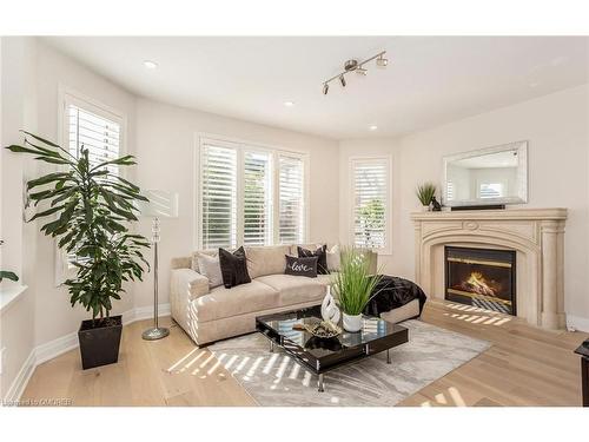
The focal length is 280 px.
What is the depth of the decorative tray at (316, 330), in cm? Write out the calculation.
Endpoints: (292, 327), (341, 331)
Physical size ≈ 39.6 cm
Apparent size = √((341 − 292)² + (331 − 327)²) = 49 px
Distance = focal length × physical size ÷ apparent size = 280 × 39.6 ÷ 49 = 226.3 cm
